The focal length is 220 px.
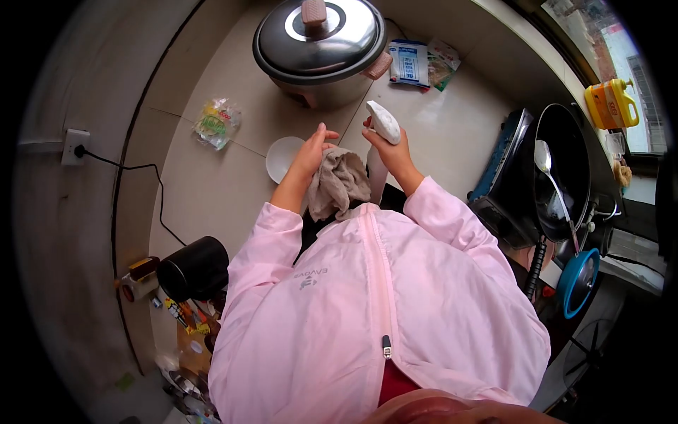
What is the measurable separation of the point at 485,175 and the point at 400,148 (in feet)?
1.12

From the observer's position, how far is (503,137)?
503 mm

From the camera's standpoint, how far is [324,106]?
1.583 feet

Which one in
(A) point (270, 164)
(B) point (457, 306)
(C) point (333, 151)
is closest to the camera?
(B) point (457, 306)

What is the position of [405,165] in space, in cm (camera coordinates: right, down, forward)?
(10.6, -7.1, 35.5)

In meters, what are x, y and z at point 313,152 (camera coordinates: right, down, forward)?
(-0.049, -0.092, 0.353)

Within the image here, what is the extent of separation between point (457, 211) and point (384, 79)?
42.3 centimetres

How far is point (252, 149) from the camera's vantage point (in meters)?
0.58

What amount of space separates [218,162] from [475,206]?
75.9cm

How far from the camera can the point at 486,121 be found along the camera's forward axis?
524 millimetres

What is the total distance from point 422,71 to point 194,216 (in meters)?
0.82

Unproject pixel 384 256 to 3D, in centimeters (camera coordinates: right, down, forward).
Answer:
(4.6, 5.6, 23.8)

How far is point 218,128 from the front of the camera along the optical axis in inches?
20.94

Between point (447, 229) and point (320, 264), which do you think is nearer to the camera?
point (320, 264)

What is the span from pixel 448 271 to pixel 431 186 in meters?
0.18

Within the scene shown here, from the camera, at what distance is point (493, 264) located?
0.26 metres

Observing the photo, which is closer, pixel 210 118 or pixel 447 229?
pixel 447 229

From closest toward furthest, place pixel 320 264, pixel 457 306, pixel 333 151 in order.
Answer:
1. pixel 457 306
2. pixel 320 264
3. pixel 333 151

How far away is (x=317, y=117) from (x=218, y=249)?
50.2cm

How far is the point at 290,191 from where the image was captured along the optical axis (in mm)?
344

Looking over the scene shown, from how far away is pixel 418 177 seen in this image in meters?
0.36

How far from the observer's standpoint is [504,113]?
1.657 ft
